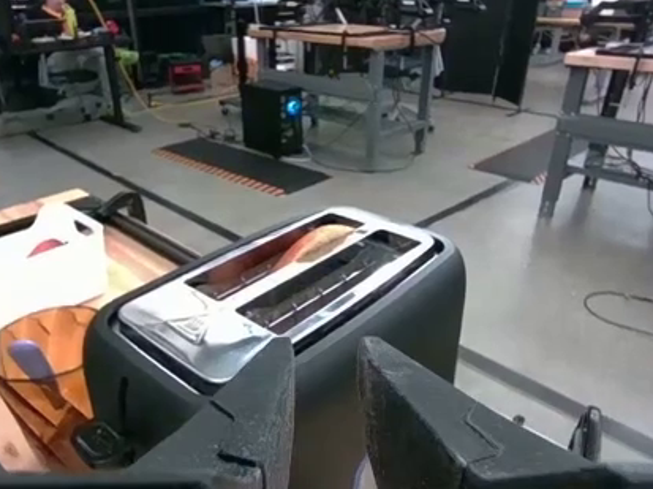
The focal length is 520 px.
gap fingertips the bagel @ (321, 242) (mm) ... 245
